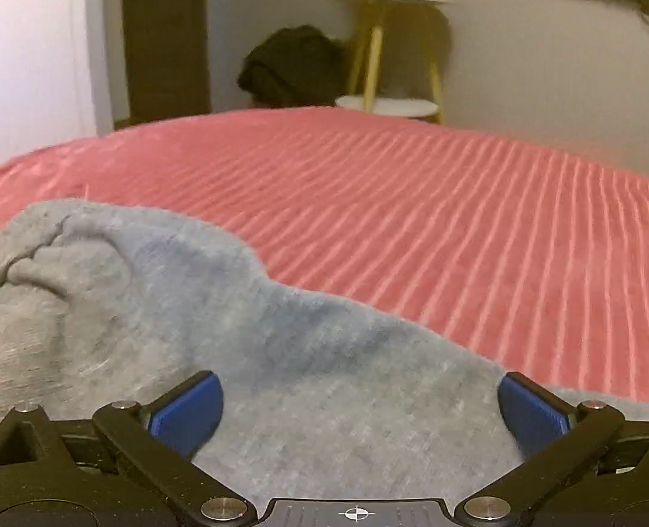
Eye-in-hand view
> Okay, the red bed located at (x=533, y=236) versus the spot at pixel (x=399, y=281): which one's closer to the camera?
A: the red bed located at (x=533, y=236) B: the spot at pixel (x=399, y=281)
B
> Estimate the camera's range to the spot at pixel (x=476, y=240).
A: 970 mm B: 249 mm C: 491 mm
B
> How far does the red bed located at (x=533, y=236) sit from the spot at pixel (x=449, y=42)?
A: 1099 mm B: 1588 mm
B
> How far away does the spot at pixel (x=525, y=240) sit from the point where this was shot?
A: 250 mm B: 542 mm C: 1176 mm D: 2550 mm
A
> Could you work out the distance between the spot at pixel (x=476, y=240) and the spot at pixel (x=422, y=66)?
A: 2357 mm B: 1596 mm C: 3479 mm
B
